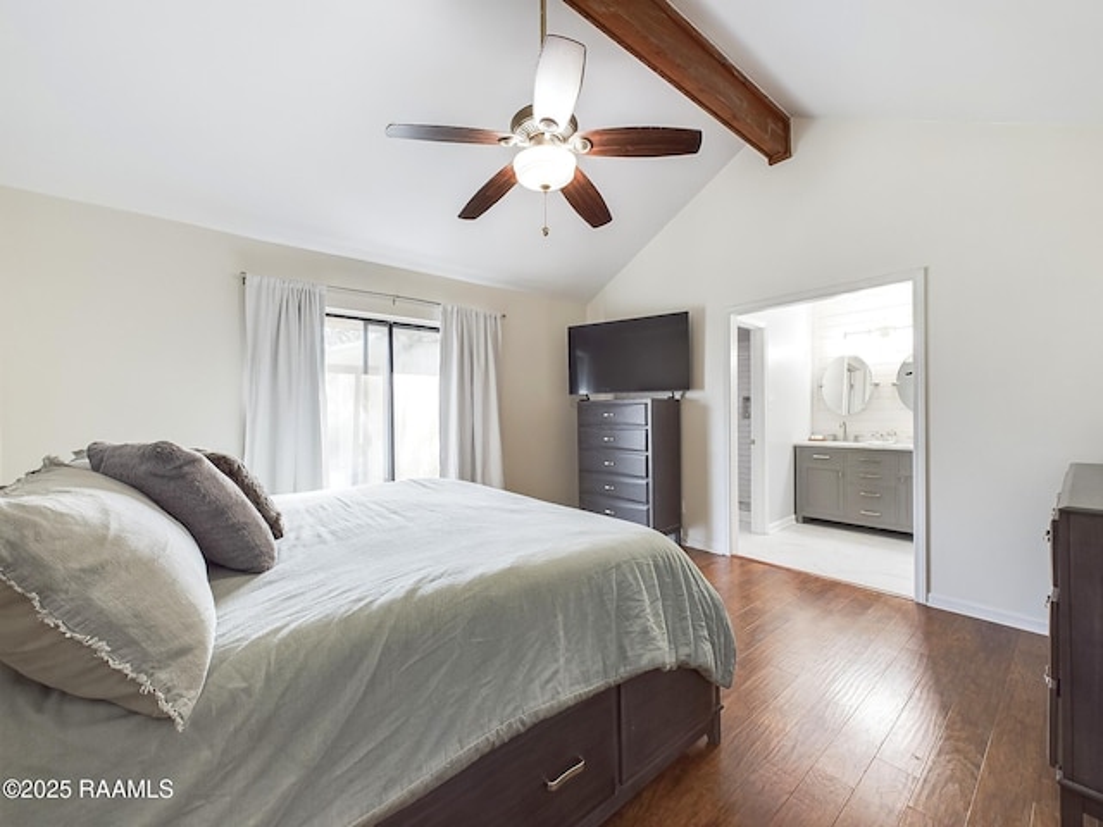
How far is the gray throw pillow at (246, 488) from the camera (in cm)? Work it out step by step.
Opposite edges: (203, 450), (280, 539)
Actual span ≈ 38.7 cm
Apparent span = sqrt((280 - 203)^2 + (539 - 450)^2) = 118 px
Focal length ≈ 470 px
Depth = focal length * actual span / apparent span = 470 * 38.7 / 118 = 154.1 cm
